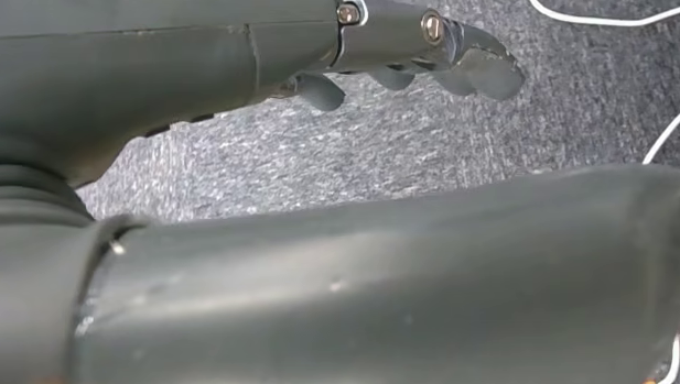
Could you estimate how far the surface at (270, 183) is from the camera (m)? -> ~0.686 m.
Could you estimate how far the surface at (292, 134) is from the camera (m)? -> ~0.682 m.
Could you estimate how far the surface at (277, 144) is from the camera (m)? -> ~0.693 m.
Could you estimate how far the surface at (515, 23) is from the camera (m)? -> ~0.546 m.
